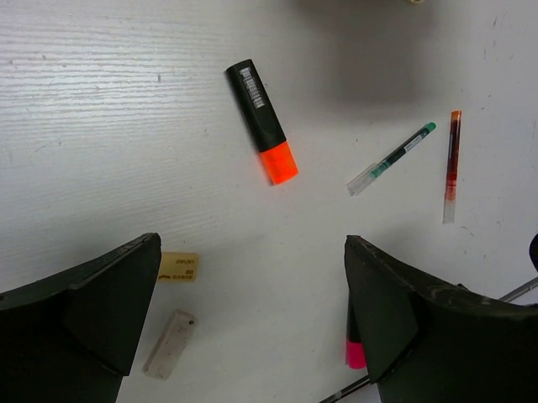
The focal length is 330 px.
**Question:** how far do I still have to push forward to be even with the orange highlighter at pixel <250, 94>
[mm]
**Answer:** 157 millimeters.

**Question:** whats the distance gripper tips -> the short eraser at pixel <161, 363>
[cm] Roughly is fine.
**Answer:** 18 centimeters.

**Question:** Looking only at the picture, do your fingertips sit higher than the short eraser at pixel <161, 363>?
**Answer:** Yes.

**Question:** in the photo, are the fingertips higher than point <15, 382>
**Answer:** Yes.

